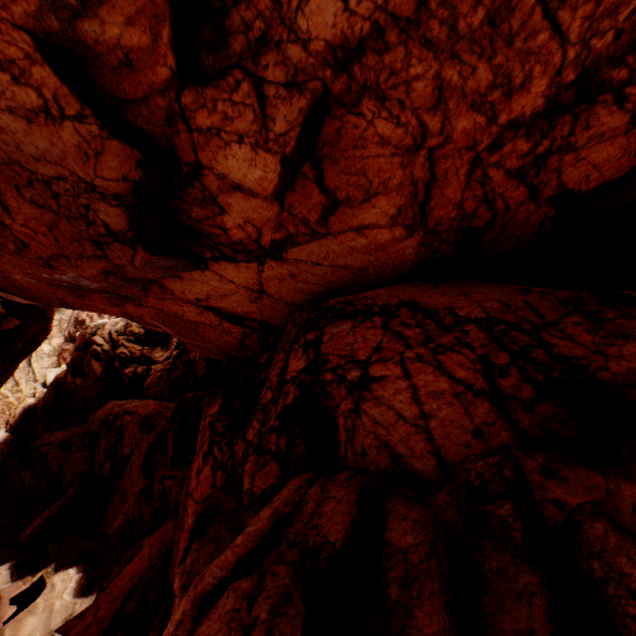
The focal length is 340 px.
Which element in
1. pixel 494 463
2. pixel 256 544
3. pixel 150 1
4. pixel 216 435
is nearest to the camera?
pixel 256 544

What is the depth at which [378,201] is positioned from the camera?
655 centimetres

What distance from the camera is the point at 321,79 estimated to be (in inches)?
202

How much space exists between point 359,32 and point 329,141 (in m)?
1.54

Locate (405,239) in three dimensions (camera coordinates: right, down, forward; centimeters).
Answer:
(181, -164, 711)

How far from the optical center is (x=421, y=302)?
234 inches

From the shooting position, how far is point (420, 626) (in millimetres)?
2629

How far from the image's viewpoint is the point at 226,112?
5520mm

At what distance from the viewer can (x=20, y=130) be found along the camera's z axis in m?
5.91

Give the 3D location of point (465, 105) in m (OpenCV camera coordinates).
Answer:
(2.24, -3.23, 5.20)

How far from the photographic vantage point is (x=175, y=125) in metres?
5.85

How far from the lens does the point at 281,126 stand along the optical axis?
554cm

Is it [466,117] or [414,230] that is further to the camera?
[414,230]

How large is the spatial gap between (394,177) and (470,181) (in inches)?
53.3

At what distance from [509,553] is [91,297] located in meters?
11.9

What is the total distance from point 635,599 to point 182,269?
9.50 meters

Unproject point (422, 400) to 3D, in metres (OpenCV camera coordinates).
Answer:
(1.46, 1.16, 4.80)

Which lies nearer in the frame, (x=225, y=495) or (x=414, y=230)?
(x=225, y=495)

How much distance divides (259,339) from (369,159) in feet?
25.5

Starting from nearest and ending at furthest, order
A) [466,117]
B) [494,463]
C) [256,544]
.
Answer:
[256,544]
[494,463]
[466,117]

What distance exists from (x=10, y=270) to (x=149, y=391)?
27057 millimetres

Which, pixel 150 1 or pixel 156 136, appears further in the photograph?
pixel 156 136

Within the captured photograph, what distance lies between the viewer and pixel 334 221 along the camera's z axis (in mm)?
7098
